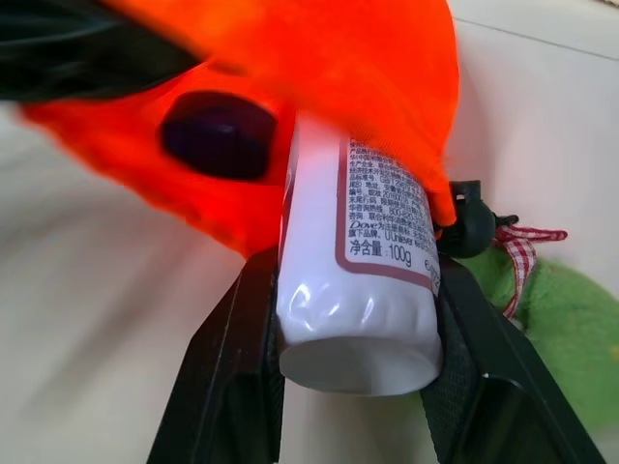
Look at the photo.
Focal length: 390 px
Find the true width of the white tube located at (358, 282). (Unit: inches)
Maybe 1.1 inches.
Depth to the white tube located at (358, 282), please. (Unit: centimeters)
Depth: 6.2 centimeters.
